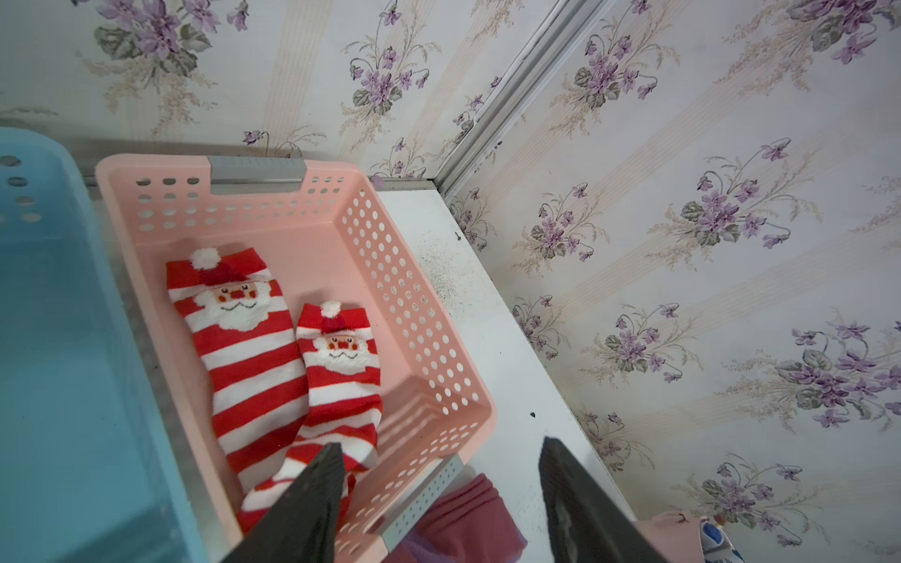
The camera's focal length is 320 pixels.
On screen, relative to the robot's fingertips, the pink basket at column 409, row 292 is higher.
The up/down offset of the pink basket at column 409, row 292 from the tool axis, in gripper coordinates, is 81 millimetres down.
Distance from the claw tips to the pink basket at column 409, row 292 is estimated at 254 millimetres.
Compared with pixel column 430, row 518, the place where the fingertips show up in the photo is higher.
